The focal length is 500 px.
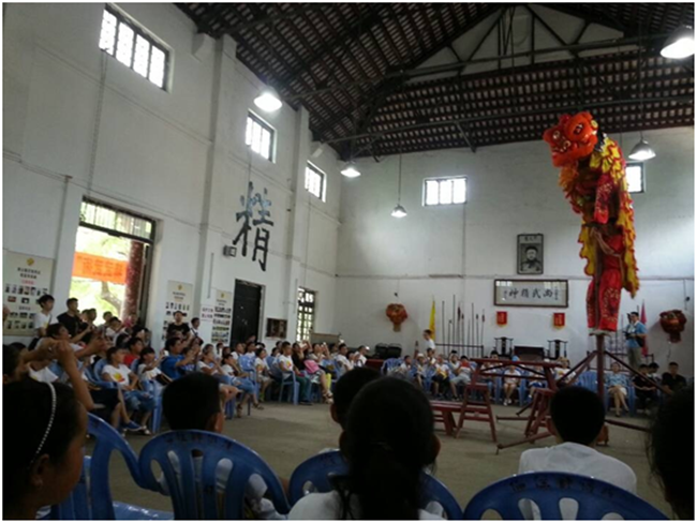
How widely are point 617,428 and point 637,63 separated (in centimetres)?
623

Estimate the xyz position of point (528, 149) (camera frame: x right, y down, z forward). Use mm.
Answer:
(4024, -2510, 11227)

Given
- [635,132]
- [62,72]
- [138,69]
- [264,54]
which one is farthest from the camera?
[635,132]

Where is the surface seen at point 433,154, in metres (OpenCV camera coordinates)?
(2.04, -2.55, 11.99)

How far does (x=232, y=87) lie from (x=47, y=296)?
464cm

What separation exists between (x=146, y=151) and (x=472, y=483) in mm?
5814

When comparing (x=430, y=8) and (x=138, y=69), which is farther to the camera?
(x=430, y=8)

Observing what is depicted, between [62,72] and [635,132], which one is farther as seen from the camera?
[635,132]

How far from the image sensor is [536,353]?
10.1 metres

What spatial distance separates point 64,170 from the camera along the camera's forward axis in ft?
18.6

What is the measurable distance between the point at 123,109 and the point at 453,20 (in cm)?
673

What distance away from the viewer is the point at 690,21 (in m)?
7.90

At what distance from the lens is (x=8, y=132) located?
4992 mm

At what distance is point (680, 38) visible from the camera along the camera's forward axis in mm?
5055

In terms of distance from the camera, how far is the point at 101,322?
6.68 meters

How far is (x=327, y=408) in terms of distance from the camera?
7.03 meters

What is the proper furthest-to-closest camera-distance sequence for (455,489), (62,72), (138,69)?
(138,69), (62,72), (455,489)

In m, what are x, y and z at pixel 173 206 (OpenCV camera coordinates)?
(-2.54, -0.80, 7.25)

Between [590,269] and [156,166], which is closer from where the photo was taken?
[590,269]

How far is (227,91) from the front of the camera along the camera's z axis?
8.16 metres

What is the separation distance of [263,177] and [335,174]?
3290 millimetres

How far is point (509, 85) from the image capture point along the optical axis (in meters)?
9.88

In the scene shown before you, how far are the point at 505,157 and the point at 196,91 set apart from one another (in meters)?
6.98
